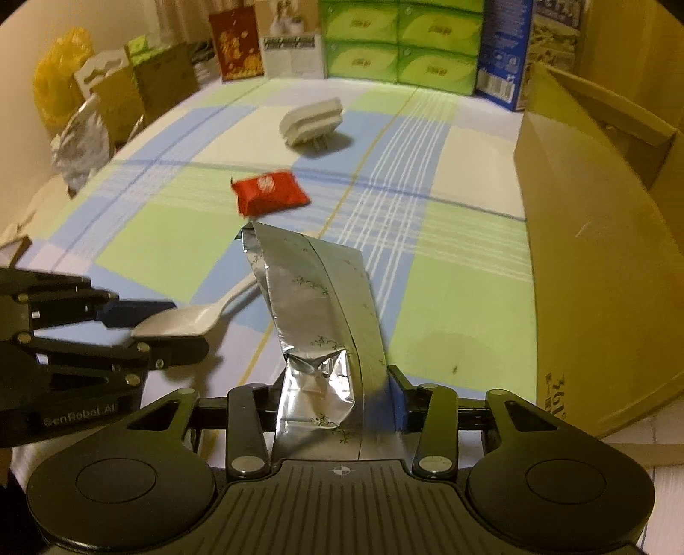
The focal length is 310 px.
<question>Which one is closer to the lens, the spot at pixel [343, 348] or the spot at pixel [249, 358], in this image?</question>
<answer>The spot at pixel [343, 348]</answer>
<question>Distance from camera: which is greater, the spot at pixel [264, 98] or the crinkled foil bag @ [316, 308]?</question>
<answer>The spot at pixel [264, 98]</answer>
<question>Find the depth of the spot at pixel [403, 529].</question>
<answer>4.1 cm</answer>
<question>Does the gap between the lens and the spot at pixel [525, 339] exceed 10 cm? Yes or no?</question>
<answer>Yes</answer>
